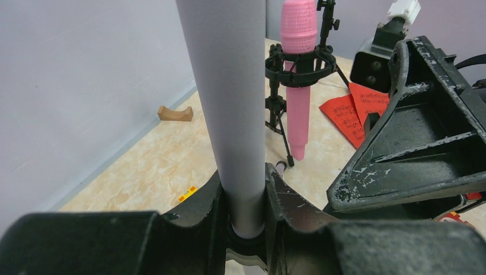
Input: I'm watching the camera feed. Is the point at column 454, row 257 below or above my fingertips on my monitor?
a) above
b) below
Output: b
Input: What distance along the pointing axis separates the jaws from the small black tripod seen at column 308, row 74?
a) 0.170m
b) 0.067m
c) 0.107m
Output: a
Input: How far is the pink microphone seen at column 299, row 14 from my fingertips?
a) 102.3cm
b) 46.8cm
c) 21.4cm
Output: c
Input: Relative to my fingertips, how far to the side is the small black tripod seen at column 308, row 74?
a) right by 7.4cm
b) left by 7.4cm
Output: a
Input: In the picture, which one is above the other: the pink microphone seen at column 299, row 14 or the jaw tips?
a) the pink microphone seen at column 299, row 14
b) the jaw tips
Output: a
